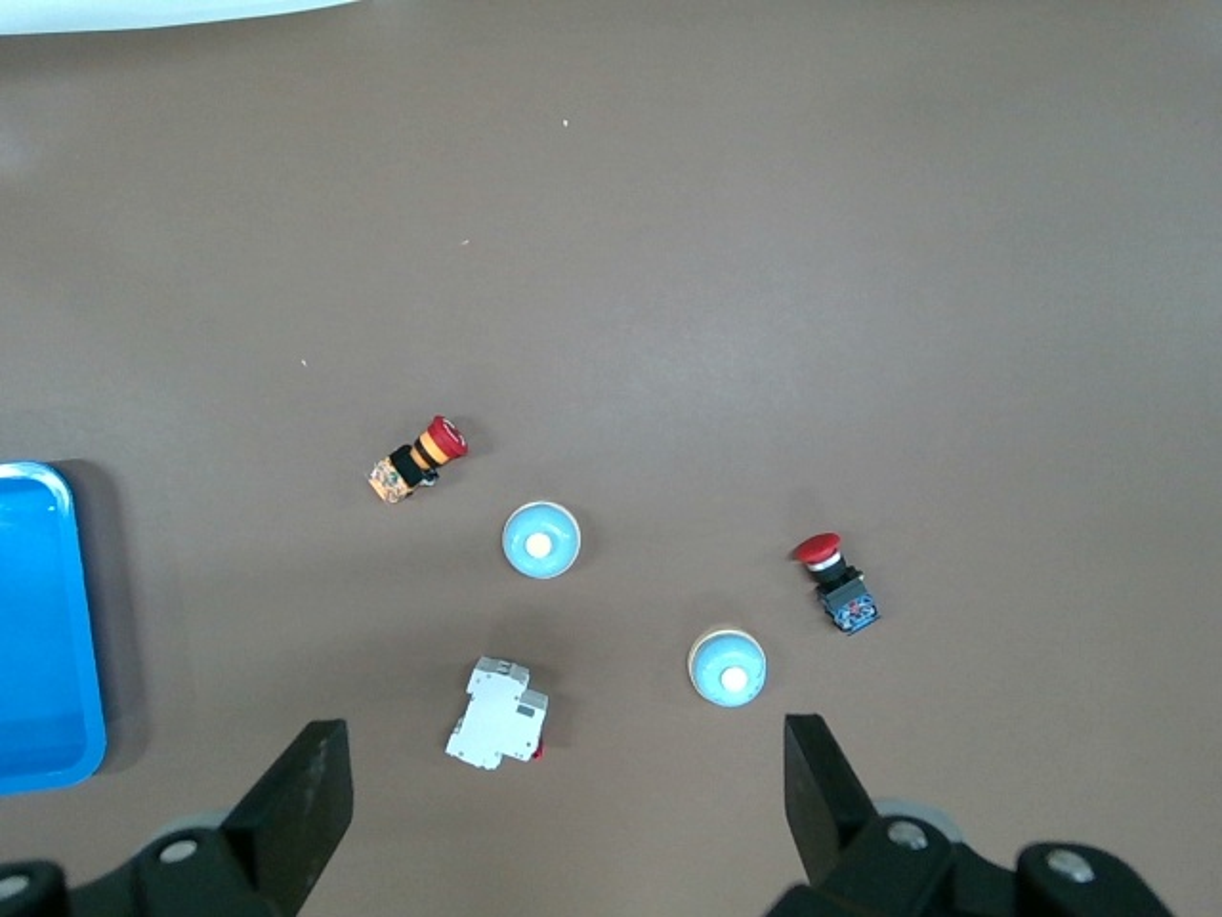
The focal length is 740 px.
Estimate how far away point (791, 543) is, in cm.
62.4
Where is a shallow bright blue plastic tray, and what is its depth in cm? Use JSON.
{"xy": [52, 726], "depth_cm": 61.3}
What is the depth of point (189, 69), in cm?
60.0
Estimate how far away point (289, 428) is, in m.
0.613
